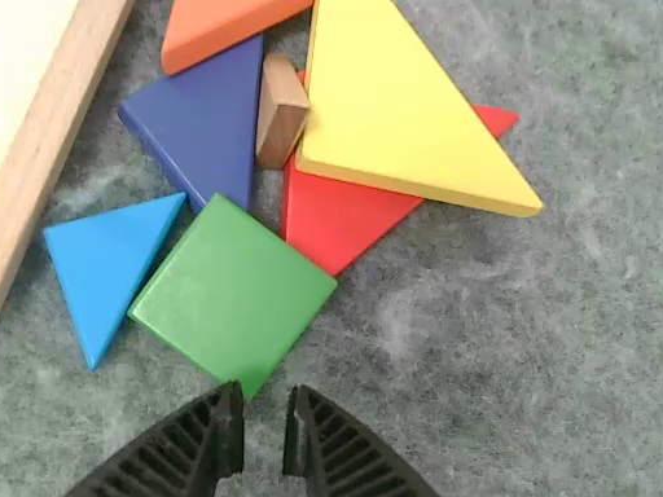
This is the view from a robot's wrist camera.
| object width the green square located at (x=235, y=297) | 34 millimetres |
